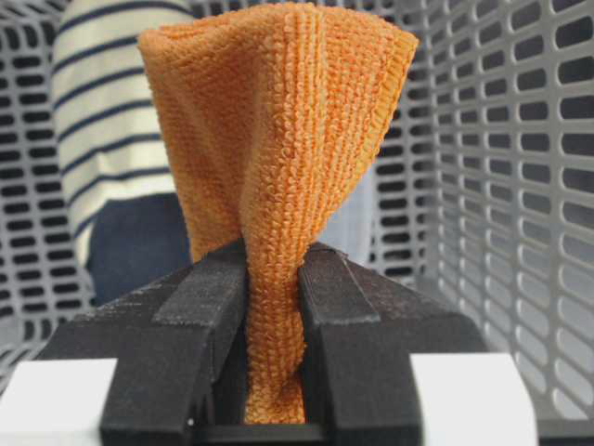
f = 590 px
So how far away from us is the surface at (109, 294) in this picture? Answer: 40.1 centimeters or so.
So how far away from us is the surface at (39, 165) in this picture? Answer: 47.0 centimeters or so.
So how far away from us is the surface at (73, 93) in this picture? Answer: 36.2 centimeters or so.
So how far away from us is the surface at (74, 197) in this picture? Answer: 37.2 centimeters or so.
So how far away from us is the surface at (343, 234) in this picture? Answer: 40.3 centimeters or so.
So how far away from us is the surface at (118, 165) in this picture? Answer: 35.4 centimeters or so.
